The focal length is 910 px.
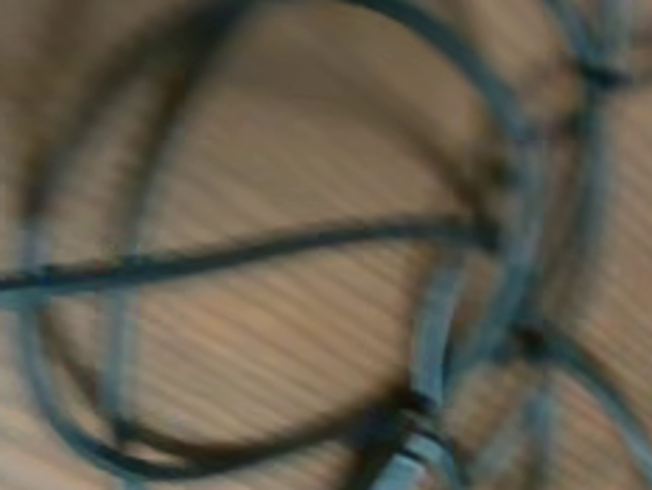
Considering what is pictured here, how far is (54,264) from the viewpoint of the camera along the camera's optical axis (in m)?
0.16

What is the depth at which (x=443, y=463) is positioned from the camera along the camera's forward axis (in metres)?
0.24

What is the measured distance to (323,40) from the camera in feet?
0.60

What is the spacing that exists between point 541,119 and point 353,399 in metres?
0.08

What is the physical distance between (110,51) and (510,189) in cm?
10.3

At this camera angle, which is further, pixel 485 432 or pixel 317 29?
pixel 485 432

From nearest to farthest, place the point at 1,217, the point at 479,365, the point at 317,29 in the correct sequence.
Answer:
the point at 1,217
the point at 317,29
the point at 479,365

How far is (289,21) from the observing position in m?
0.18

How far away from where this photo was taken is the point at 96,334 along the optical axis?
0.17 metres

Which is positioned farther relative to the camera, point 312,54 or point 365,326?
point 365,326

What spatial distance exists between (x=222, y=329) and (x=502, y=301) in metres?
0.08

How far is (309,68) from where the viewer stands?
18.2 cm

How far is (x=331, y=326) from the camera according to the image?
0.667ft

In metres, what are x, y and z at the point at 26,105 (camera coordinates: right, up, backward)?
(-0.052, 0.024, -0.153)

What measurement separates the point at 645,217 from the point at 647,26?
0.160 feet

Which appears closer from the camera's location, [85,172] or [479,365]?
[85,172]

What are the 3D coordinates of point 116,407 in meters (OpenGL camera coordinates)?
(-0.043, -0.033, -0.180)

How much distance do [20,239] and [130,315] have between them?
0.03 metres

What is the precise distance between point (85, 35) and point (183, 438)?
0.09 metres

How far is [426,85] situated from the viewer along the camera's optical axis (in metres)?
0.20

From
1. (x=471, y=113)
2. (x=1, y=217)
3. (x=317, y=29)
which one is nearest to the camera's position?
(x=1, y=217)

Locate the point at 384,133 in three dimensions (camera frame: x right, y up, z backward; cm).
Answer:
(1.1, 2.3, -19.6)

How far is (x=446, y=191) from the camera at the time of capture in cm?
21.0
